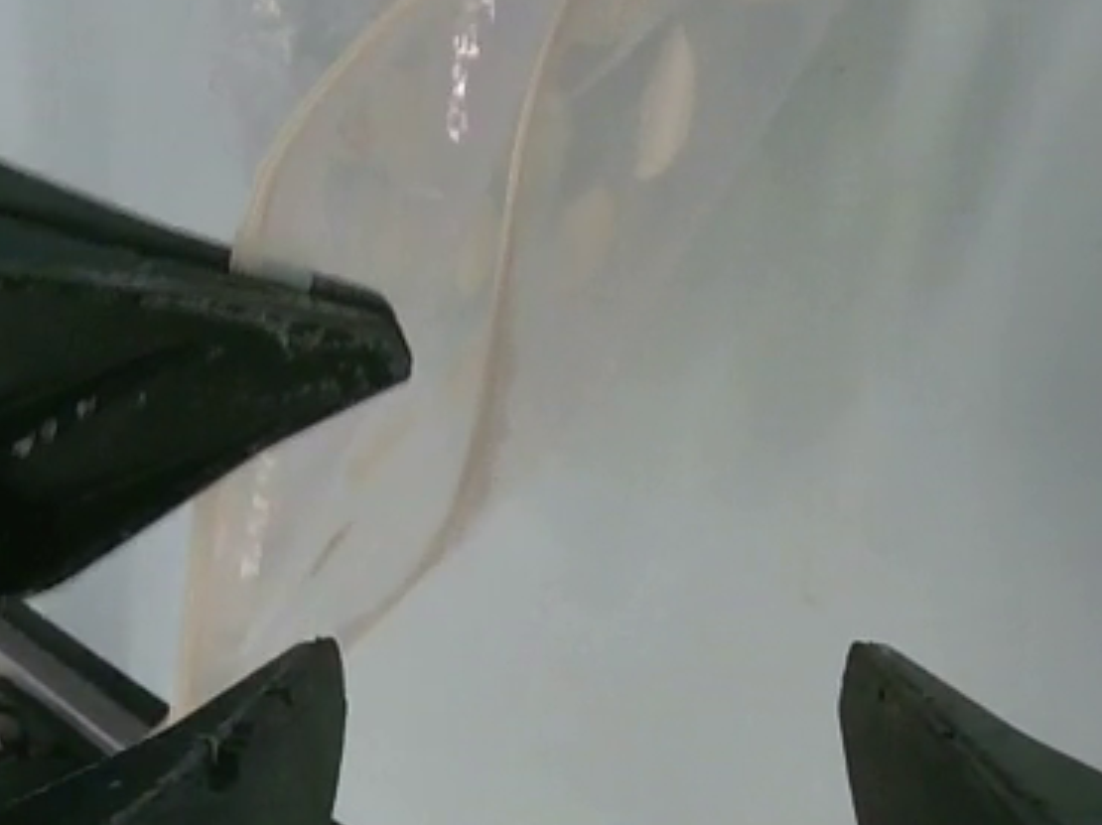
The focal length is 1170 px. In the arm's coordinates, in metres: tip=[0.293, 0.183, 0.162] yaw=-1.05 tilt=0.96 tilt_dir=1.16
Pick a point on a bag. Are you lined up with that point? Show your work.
Bag: at (620, 78)
Where the gripper would land, going straight down: (1034, 503)
Offset right in the image ~ -0.115 m
Offset up in the image ~ 0.106 m
Image right, in the arm's axes = (cos(yaw), sin(yaw)) = (cos(-1.05), sin(-1.05)) = (0.498, -0.867)
Image up, in the arm's axes = (-sin(yaw), cos(yaw)) = (0.867, 0.498)
Move = offset right * image right + offset up * image up = -0.115 * (0.498, -0.867) + 0.106 * (0.867, 0.498) = (0.035, 0.152) m
Target = tip + move = (0.293, 0.183) + (0.035, 0.152) = (0.328, 0.335) m
Distance to move = sqrt(0.035**2 + 0.152**2) = 0.156 m
Lined up (within 0.02 m)? 0.156 >= 0.02, so no
